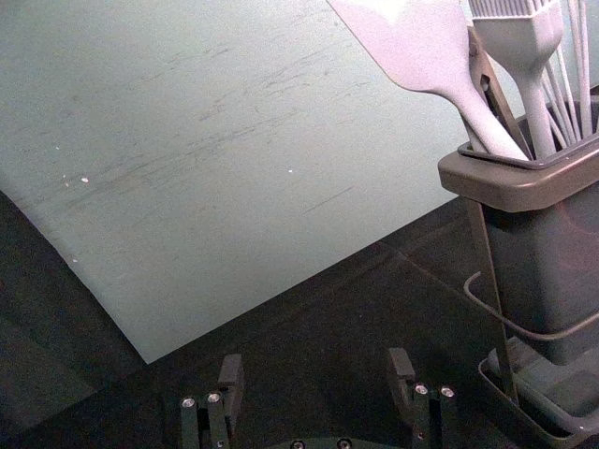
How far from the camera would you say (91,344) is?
0.613 m

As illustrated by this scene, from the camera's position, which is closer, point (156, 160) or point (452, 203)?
point (452, 203)

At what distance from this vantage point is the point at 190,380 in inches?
14.63

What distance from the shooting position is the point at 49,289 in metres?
0.569

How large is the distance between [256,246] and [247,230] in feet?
0.129

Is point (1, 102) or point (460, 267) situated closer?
point (460, 267)

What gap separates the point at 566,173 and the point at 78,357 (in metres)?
0.701

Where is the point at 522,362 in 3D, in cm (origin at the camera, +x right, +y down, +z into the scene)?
(14.3, 9.3, 23.6)

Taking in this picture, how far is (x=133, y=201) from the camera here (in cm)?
62.8

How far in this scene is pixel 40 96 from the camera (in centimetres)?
54.2

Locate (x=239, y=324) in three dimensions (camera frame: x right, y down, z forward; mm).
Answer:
(-69, 118, 413)

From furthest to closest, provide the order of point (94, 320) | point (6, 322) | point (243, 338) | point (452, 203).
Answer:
point (94, 320), point (6, 322), point (452, 203), point (243, 338)

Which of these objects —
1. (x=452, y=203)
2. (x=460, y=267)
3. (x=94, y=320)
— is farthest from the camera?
(x=94, y=320)

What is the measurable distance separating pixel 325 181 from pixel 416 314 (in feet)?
1.445

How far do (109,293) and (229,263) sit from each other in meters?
0.221

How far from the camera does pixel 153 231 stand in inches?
25.76

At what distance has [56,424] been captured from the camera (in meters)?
0.380

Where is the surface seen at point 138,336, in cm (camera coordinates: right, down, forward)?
(-31.2, 22.5, 70.2)

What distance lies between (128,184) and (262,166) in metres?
0.232

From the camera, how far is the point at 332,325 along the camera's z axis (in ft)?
1.166

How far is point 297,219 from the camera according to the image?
0.739m

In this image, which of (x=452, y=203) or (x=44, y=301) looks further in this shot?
(x=44, y=301)

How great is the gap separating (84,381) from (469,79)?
70.4 cm
